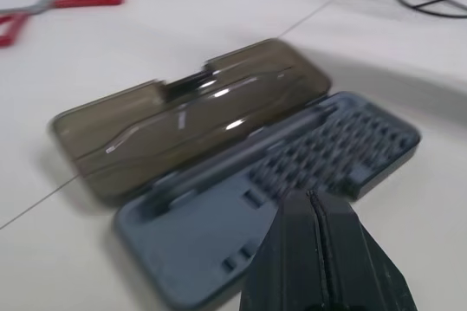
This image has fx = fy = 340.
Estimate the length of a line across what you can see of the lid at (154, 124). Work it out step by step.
Real size ~ 21.4 cm
Edges: (75, 165), (297, 52)
Size in pixels = sqrt((297 - 75)**2 + (165 - 52)**2) = 249 px
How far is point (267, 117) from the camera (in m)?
0.270
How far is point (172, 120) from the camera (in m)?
0.259
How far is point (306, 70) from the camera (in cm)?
31.1
